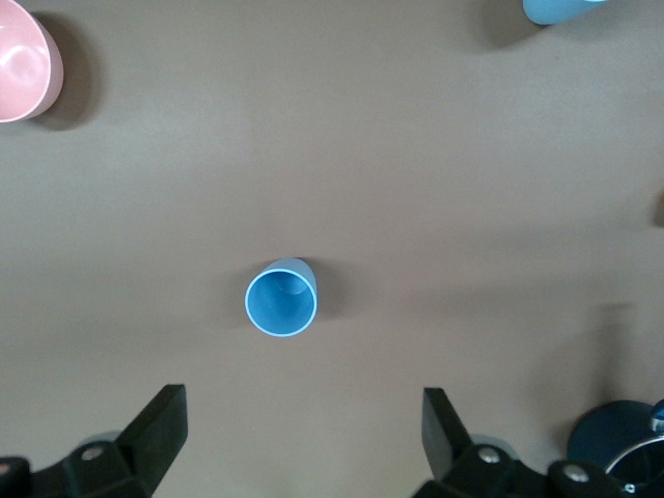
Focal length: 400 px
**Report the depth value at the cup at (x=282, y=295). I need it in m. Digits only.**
0.526

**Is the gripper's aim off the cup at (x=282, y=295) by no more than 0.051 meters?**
no

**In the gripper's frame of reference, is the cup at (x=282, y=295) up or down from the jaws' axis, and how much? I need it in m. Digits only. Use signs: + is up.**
-0.040

